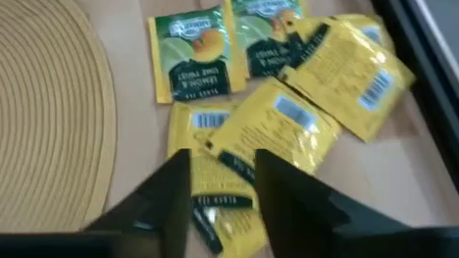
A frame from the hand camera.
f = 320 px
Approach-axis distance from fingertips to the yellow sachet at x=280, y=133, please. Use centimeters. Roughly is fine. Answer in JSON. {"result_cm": 10}
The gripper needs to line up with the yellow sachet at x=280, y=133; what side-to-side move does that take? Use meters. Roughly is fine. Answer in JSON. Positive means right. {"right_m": 0.04}
